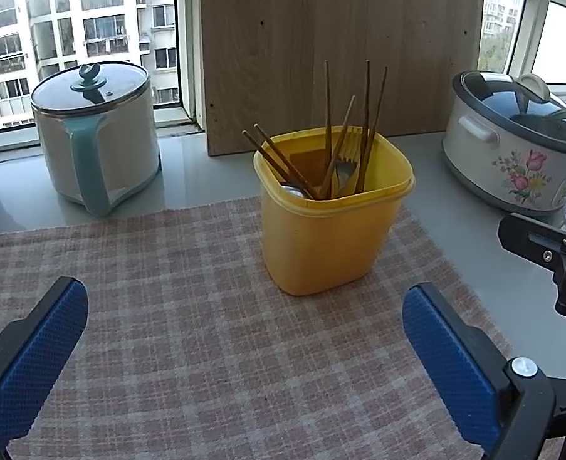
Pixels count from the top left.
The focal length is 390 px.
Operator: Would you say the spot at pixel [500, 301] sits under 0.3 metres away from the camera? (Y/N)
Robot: N
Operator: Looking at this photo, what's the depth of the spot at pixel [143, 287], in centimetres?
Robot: 40.0
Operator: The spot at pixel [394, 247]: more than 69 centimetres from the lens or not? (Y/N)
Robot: N
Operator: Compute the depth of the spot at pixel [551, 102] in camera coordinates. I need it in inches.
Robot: 20.8
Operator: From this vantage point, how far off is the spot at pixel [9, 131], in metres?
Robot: 0.563
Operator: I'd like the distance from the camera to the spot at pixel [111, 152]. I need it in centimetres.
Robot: 42.9
